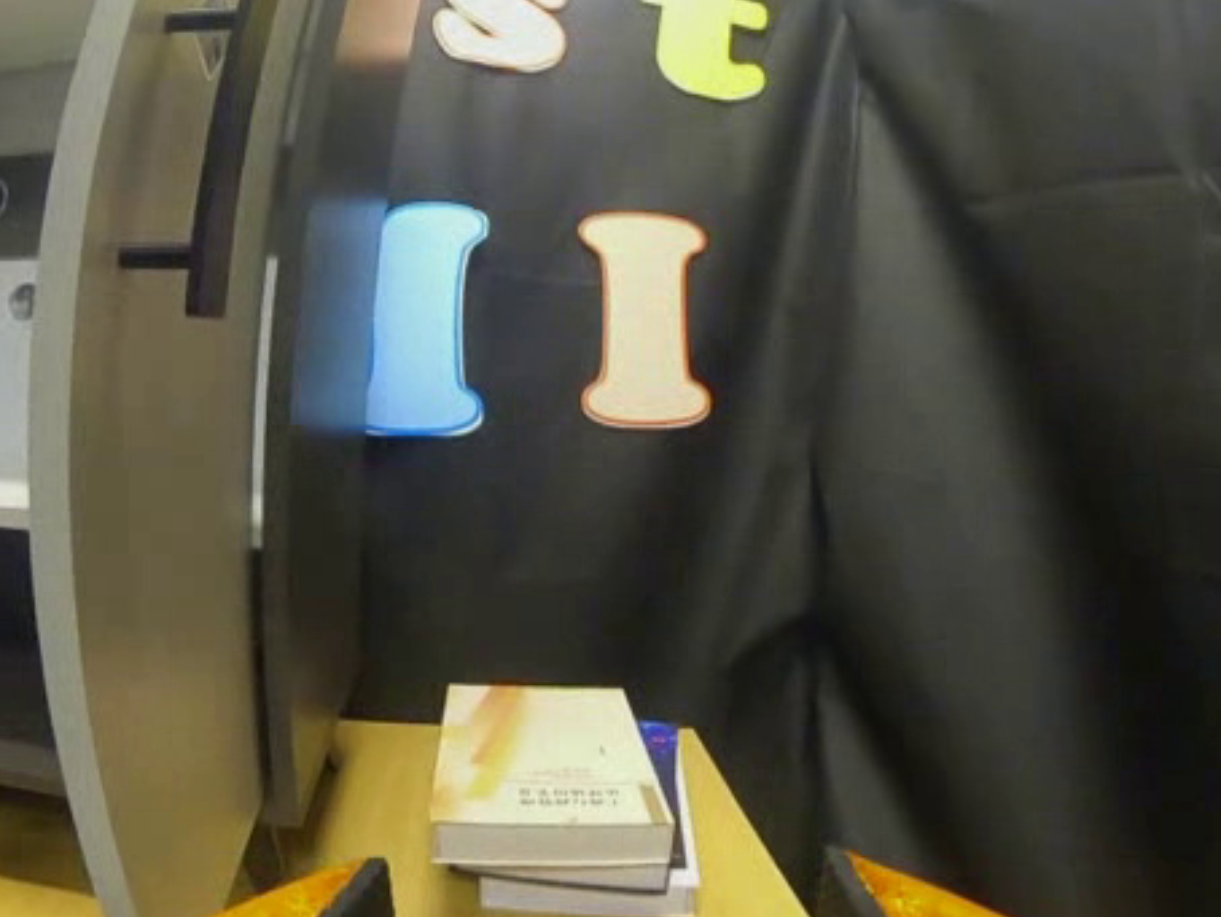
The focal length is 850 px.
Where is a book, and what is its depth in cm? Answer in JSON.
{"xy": [549, 789], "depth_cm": 64.0}
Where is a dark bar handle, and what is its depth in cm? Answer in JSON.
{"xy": [248, 14], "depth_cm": 22.5}
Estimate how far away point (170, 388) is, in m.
0.32
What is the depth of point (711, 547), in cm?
114.7
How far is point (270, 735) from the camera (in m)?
0.50
